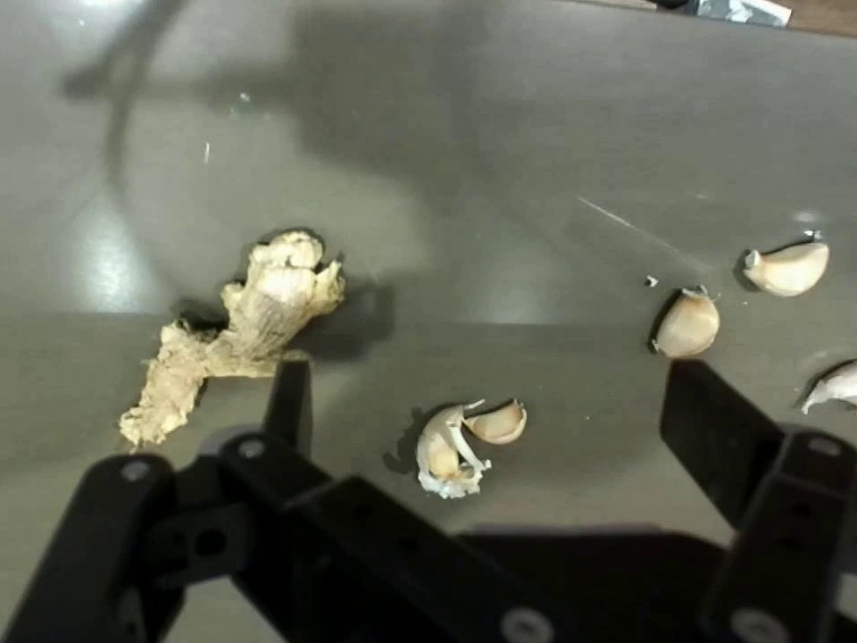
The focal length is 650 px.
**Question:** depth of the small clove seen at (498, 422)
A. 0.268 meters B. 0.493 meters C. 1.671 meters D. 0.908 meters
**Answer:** A

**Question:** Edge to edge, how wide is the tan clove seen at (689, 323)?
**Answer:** 0.023 meters

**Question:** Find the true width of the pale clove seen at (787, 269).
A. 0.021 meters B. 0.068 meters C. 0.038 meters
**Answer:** A

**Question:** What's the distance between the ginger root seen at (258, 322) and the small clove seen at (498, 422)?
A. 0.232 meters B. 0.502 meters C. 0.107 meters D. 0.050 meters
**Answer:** C

